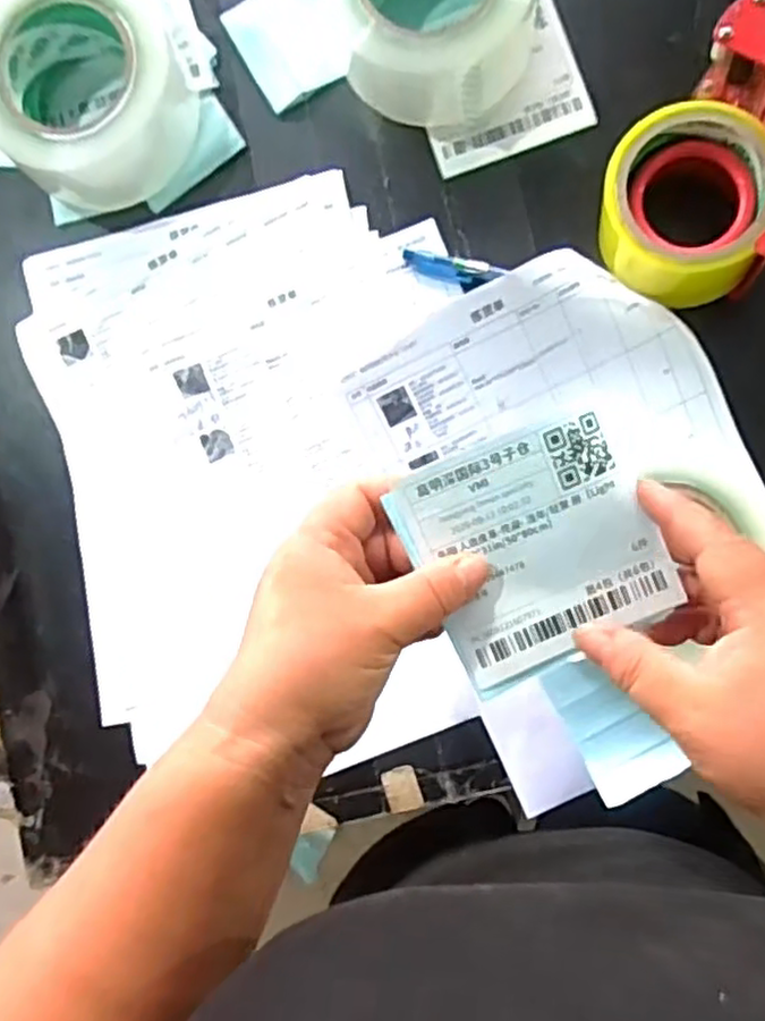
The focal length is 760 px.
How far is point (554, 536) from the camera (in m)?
0.32
